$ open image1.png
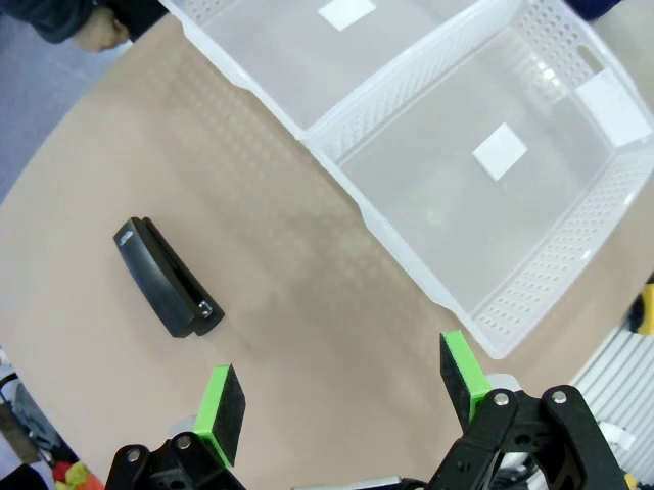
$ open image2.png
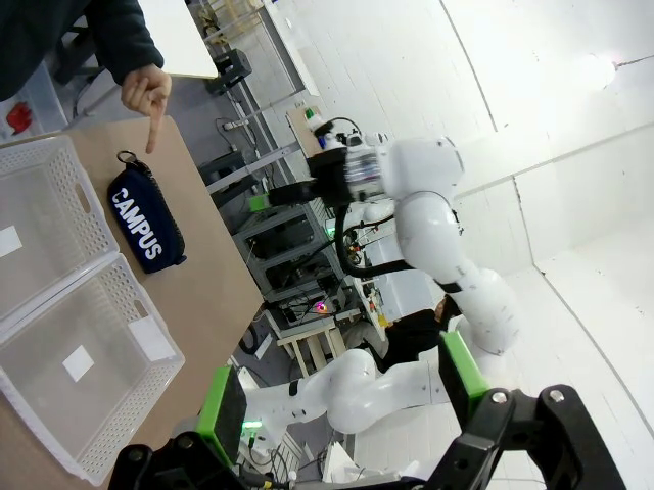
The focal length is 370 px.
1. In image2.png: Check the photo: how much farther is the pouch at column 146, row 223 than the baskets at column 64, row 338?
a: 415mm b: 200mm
b
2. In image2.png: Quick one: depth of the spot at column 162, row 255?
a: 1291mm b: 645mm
b
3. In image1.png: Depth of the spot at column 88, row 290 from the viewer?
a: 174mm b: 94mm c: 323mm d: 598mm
c
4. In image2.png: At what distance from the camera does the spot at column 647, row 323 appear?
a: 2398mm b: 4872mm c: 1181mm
a
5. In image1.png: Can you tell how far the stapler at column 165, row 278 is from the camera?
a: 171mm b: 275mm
b
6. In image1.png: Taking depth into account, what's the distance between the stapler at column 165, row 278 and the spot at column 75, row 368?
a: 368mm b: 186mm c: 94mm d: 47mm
b
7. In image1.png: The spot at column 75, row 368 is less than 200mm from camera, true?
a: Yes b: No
b
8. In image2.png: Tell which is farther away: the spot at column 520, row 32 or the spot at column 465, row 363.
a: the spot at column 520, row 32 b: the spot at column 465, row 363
a
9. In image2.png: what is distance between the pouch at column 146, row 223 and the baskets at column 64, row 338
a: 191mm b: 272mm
b
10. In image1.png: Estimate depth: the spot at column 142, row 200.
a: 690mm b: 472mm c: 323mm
c
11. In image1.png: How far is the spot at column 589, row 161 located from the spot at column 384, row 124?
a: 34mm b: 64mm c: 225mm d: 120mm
c
